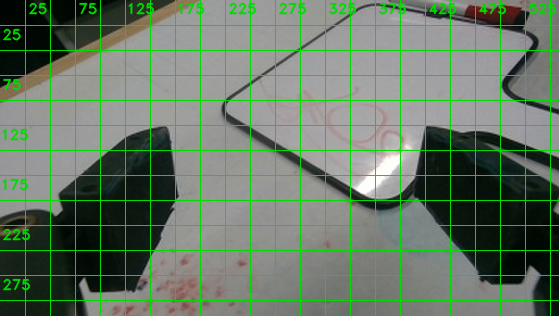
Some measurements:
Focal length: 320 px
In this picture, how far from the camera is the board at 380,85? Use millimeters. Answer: Roughly 241 mm from the viewpoint.
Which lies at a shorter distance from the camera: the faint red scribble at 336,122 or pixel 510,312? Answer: Pixel 510,312 is the nearer one.
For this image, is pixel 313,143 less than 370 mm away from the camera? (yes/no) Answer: Yes.
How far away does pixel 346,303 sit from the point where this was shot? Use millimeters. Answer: 144 mm or so.
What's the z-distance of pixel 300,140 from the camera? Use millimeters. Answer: Estimated at 216 mm.
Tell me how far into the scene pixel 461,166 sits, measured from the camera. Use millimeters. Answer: 86 mm, roughly.
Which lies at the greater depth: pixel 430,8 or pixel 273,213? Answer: Pixel 430,8 is the more distant one.
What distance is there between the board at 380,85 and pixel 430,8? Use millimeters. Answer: Best guess: 131 mm.
